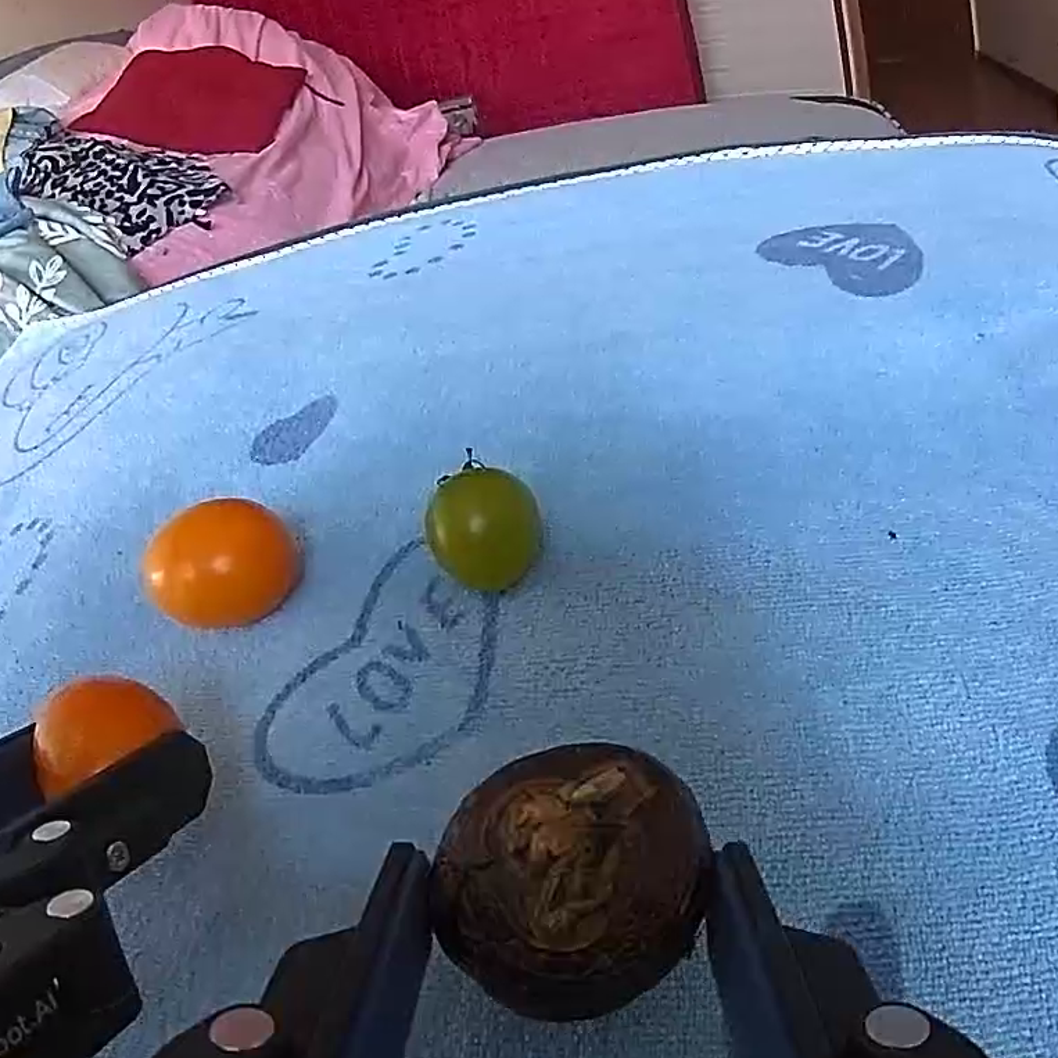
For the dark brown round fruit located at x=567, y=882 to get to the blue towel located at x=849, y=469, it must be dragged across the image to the right.
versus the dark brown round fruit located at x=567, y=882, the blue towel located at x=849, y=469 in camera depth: farther
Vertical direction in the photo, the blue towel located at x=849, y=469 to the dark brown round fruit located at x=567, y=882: down.
